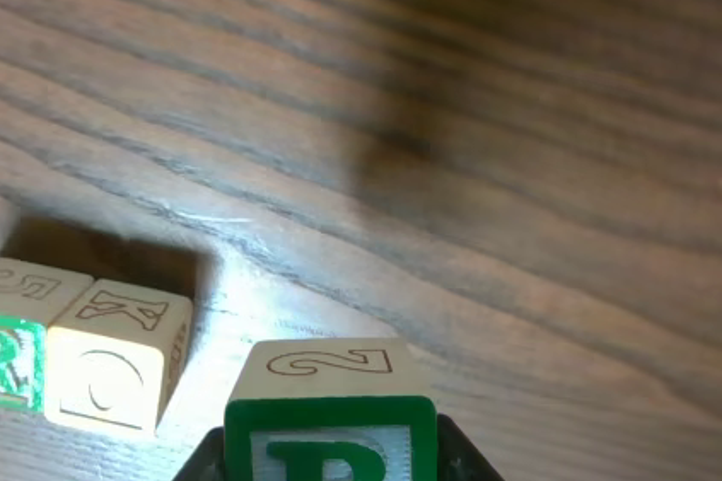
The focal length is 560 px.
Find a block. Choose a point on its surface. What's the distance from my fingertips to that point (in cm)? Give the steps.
Where the fingertips would meet: pixel (314, 468), depth ~ 9.5 cm
Block: pixel (330, 410), depth ~ 7.8 cm
Forward = object depth - fingertip depth = 7.8 - 9.5 = -1.7 cm
Right of the fingertips ~ 0.2 cm
Down from the fingertips ~ -1.4 cm
Total distance = sqrt(forward**2 + right**2 + down**2) = sqrt((-1.7)**2 + 0.2**2 + (-1.4)**2) = 2.2 cm
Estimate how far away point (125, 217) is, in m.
0.16
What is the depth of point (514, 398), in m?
0.17
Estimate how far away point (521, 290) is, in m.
0.16
